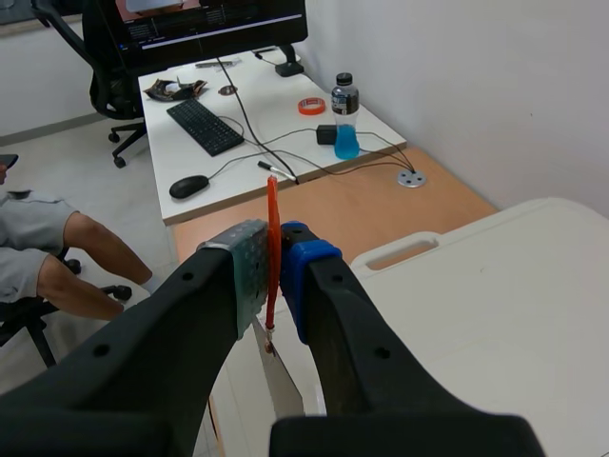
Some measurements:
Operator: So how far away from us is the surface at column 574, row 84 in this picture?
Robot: 23 inches
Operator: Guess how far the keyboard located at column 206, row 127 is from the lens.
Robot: 47 inches
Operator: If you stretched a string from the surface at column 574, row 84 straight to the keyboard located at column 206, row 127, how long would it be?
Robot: 38 inches
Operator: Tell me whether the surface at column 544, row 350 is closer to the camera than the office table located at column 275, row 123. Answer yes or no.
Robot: yes
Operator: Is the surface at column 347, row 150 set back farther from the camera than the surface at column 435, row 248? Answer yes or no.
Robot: yes
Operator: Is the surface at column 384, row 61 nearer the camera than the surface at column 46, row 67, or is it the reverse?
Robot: the surface at column 384, row 61
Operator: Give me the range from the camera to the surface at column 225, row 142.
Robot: 44 inches
